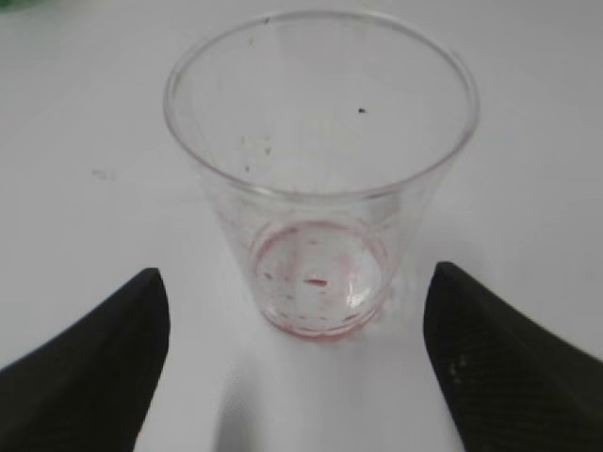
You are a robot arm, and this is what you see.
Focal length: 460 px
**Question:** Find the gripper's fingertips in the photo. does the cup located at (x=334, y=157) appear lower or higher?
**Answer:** In the photo, the cup located at (x=334, y=157) appears higher than the gripper's fingertips.

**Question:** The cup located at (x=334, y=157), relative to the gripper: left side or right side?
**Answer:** That's right.

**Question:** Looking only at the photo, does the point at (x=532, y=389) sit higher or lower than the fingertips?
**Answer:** The point at (x=532, y=389) is lower in the photo.

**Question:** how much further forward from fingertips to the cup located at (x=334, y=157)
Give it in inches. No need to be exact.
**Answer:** 4 in more.

